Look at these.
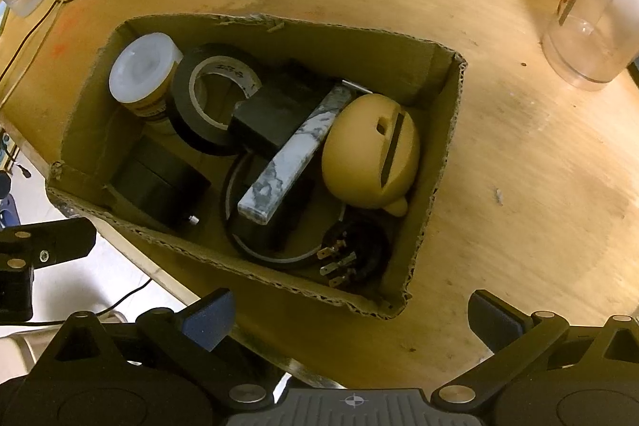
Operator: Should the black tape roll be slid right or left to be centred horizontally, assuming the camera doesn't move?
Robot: Right.
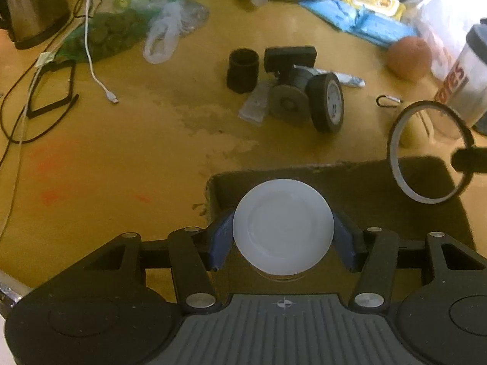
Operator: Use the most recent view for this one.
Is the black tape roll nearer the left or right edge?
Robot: Right.
